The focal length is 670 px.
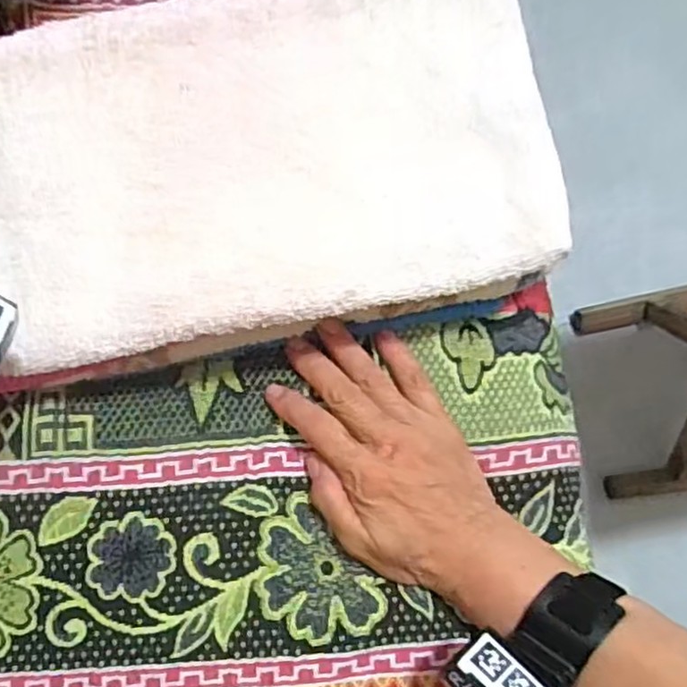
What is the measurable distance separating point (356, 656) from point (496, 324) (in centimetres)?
21.1

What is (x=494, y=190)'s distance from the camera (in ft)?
1.260

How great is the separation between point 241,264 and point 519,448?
0.645 ft

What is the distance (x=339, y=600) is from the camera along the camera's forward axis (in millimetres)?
364

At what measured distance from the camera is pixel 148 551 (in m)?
0.355

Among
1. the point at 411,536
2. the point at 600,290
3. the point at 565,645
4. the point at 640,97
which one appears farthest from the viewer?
the point at 640,97

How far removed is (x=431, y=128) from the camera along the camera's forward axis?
39.6 cm

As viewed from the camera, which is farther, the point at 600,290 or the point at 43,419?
the point at 600,290

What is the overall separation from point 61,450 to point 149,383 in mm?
65

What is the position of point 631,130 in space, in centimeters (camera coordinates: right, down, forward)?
(38.0, -27.2, 107.7)

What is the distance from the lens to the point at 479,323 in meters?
0.427

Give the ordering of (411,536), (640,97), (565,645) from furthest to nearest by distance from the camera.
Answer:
(640,97) > (411,536) > (565,645)

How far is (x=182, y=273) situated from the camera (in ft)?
1.148

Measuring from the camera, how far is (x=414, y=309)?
1.329 ft

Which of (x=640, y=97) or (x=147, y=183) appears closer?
(x=147, y=183)

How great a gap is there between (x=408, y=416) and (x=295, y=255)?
0.355 feet

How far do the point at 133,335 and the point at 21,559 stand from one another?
0.144 m

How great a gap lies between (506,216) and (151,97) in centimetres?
19.5

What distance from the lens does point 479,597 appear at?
358mm

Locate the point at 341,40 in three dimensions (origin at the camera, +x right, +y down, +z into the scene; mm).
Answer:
(-7, -155, 405)

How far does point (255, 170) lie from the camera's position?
0.376 m

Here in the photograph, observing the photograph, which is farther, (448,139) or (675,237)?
(675,237)

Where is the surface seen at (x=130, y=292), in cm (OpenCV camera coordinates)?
(-11.2, -2.4, 34.8)
